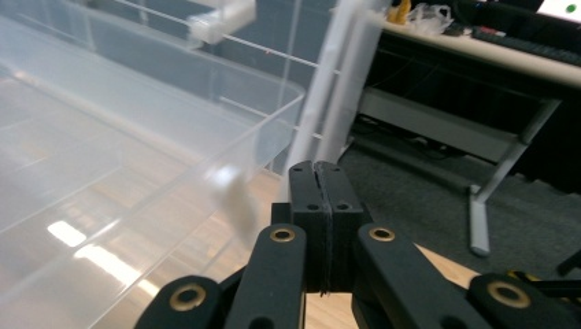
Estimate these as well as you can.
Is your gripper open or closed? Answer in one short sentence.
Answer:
My gripper is closed.
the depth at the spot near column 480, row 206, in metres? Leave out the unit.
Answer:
1.39
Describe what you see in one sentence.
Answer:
My black gripper is in front of a clear plastic bin on a wooden surface, with a white frame, a desk holding a keyboard, and a grey carpeted floor in the background.
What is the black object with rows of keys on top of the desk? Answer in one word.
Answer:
Keyboard
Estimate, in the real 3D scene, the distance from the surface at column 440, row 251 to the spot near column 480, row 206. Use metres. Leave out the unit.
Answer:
0.41
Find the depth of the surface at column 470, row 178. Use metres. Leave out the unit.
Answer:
1.60
